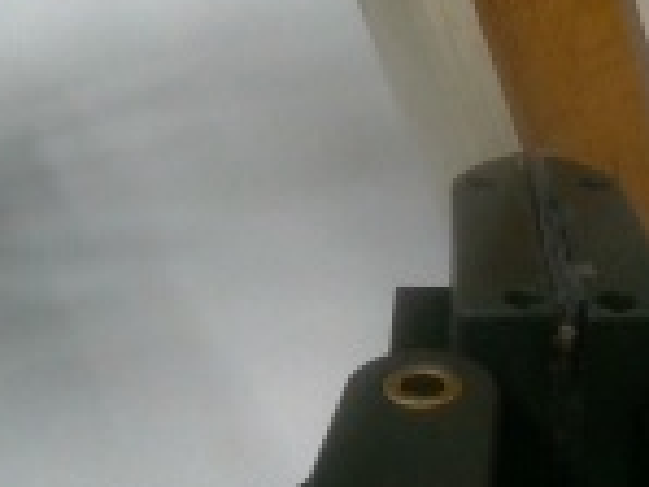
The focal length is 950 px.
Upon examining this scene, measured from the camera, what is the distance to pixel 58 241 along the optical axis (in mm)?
276

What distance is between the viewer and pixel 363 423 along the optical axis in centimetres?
6.7

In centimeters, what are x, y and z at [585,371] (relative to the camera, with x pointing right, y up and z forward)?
(2.1, -1.0, 7.4)

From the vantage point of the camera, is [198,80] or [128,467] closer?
[128,467]

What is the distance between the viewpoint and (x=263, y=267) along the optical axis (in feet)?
0.840

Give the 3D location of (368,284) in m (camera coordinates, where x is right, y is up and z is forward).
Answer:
(0.012, -0.010, 0.246)

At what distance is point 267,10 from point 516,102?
0.803 ft

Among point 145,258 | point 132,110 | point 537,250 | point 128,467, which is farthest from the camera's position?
point 132,110

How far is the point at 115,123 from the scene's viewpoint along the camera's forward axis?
0.304 meters

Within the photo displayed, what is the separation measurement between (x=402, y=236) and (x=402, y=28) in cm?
15.9

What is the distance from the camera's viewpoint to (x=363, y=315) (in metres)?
0.240

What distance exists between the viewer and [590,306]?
2.93 inches

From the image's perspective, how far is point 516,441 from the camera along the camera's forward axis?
7.8cm

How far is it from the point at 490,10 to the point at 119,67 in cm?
24.8

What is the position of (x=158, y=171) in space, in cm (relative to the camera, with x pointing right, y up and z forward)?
(-4.8, 2.2, 28.6)

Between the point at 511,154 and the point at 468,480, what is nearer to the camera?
the point at 468,480

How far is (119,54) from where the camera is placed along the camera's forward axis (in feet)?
1.071

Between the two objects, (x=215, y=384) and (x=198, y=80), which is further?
(x=198, y=80)

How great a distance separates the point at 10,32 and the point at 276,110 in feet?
0.371

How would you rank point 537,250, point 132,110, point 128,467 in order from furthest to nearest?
1. point 132,110
2. point 128,467
3. point 537,250

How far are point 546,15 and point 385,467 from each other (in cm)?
5.2

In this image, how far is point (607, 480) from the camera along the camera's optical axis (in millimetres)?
77

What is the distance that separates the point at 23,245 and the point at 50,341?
37 mm
